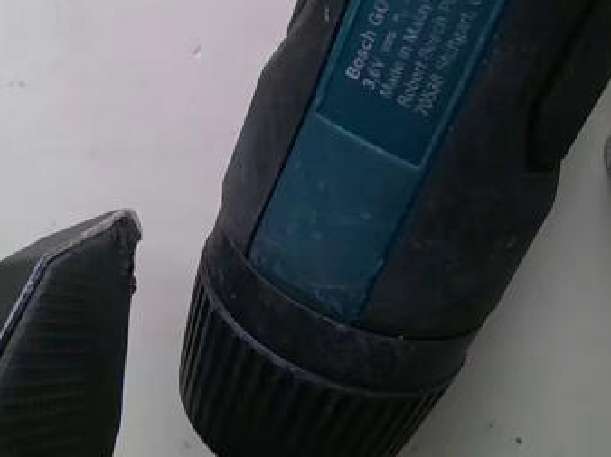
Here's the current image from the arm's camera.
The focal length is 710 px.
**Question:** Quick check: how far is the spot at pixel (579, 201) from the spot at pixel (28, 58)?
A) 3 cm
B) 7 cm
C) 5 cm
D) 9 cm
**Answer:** D

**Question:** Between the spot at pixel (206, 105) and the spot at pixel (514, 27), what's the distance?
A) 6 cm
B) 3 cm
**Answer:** A

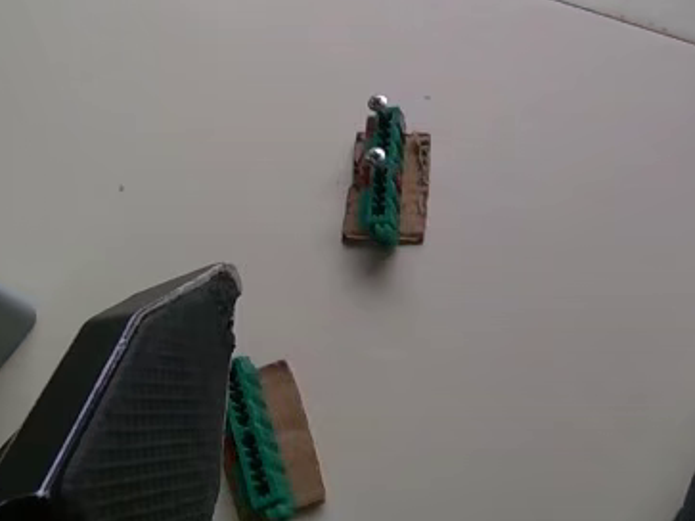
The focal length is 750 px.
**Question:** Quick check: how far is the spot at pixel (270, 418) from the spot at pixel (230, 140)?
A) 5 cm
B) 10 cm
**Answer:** B

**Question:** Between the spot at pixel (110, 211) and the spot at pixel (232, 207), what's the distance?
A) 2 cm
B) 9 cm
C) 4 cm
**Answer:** C

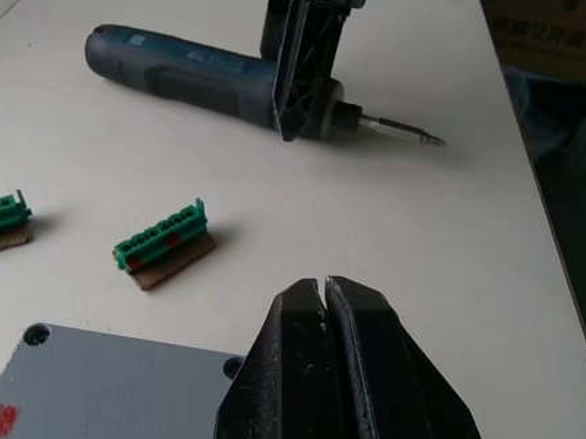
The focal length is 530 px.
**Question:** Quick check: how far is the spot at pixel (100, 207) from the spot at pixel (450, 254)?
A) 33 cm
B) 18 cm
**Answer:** B

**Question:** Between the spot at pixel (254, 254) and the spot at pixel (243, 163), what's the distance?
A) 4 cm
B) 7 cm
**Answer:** B

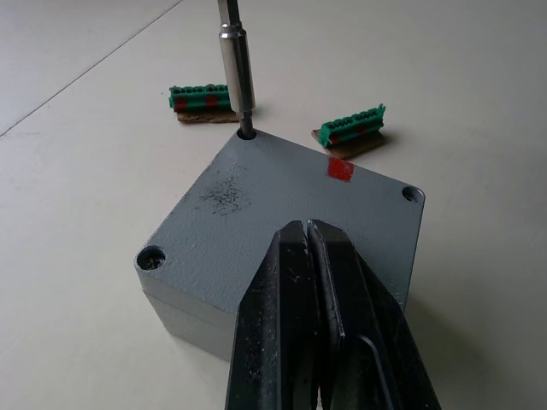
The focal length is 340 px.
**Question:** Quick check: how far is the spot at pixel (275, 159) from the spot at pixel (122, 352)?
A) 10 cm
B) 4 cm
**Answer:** A

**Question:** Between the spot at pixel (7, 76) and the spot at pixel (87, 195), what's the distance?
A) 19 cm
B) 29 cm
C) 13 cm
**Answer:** C

